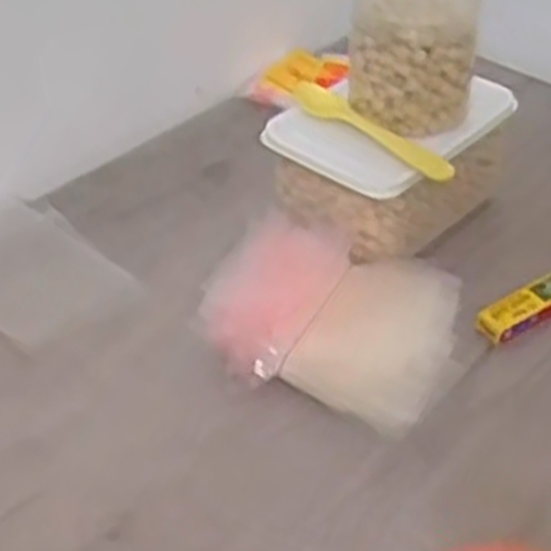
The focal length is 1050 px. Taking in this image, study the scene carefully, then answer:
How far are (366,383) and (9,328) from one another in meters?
0.259

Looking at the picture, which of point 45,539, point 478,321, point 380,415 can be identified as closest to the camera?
point 45,539

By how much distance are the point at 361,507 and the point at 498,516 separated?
83 mm

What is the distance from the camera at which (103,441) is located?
2.234ft

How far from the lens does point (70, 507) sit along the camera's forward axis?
64.4cm

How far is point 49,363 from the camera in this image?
747 millimetres

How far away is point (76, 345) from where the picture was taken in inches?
29.88

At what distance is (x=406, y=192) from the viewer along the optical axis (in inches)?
30.70

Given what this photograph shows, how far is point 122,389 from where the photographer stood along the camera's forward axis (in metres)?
0.721

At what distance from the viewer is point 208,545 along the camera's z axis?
628 mm

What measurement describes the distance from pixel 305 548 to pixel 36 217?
377 mm

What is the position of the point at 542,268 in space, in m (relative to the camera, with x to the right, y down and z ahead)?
(0.214, -0.005, 0.827)

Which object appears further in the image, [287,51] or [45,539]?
[287,51]

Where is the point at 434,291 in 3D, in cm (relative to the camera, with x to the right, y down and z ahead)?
(11.4, 1.2, 74.8)

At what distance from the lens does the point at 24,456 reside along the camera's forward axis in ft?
2.209

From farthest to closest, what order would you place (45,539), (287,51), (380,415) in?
(287,51) → (380,415) → (45,539)

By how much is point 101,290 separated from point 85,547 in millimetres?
232

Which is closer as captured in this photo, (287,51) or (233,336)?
(233,336)

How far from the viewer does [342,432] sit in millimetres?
686

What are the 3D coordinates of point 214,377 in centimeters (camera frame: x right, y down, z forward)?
(-4.0, 6.8, 71.4)

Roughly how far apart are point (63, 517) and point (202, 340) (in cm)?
15.5

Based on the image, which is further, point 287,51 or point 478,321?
point 287,51

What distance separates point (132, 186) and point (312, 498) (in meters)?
0.371
